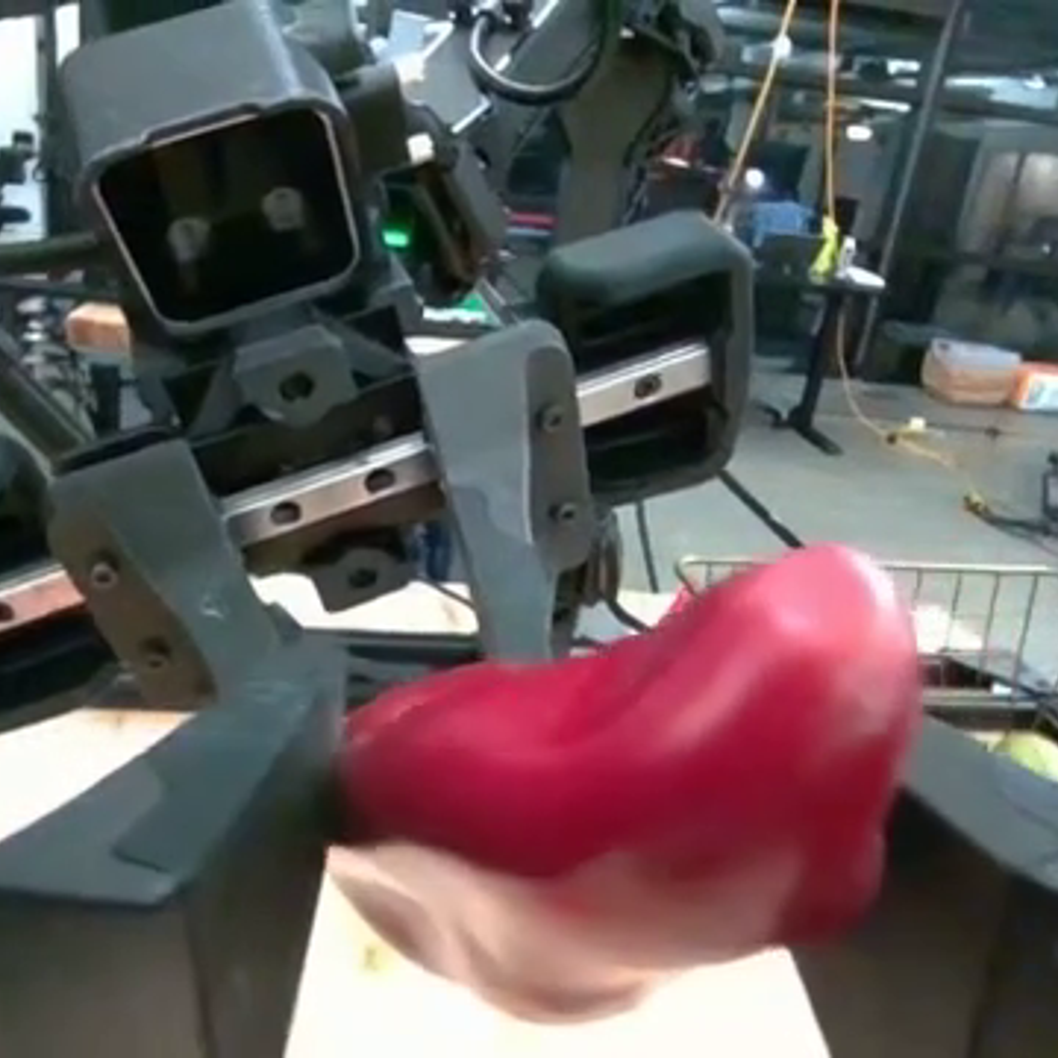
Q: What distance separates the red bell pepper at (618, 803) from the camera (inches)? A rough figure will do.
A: 3
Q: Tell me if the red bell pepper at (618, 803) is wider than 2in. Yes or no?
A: No.
